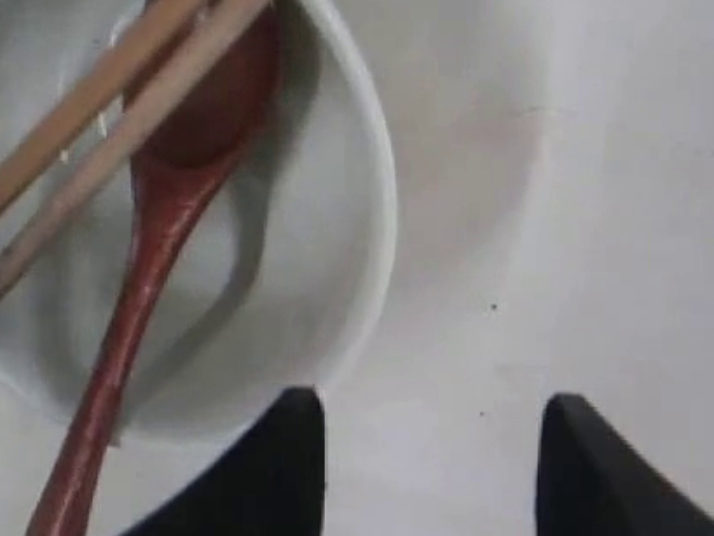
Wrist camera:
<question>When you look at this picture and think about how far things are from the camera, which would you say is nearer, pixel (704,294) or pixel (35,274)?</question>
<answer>Pixel (704,294).</answer>
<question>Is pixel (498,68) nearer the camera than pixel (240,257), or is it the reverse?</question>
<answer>Pixel (498,68).</answer>
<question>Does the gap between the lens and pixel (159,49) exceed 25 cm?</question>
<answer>Nope.</answer>
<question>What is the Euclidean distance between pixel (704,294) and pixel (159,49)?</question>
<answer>12.7 cm.</answer>
